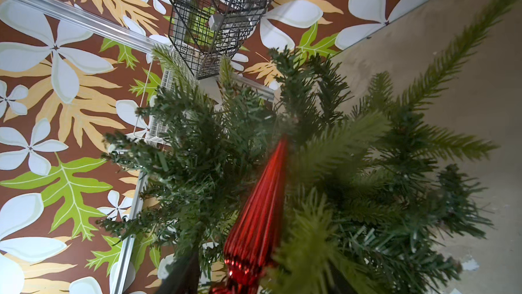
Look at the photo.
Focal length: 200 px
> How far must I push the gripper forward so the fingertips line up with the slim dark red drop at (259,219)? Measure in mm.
13
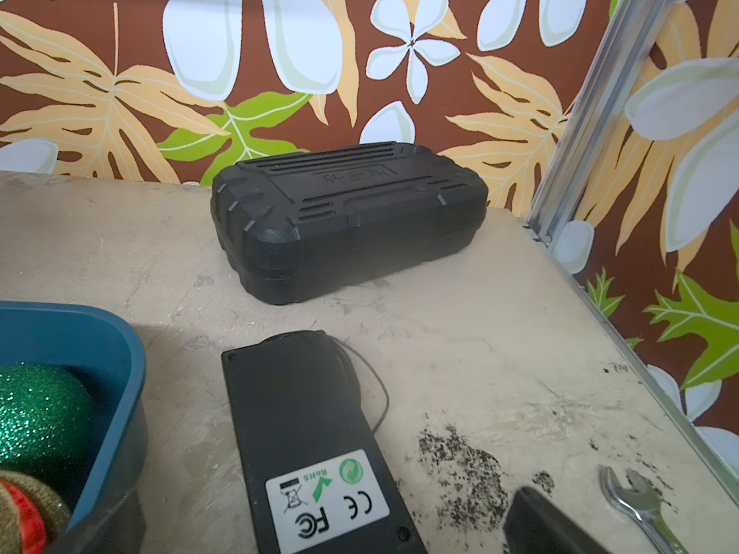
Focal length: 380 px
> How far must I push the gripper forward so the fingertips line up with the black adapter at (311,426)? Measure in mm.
86
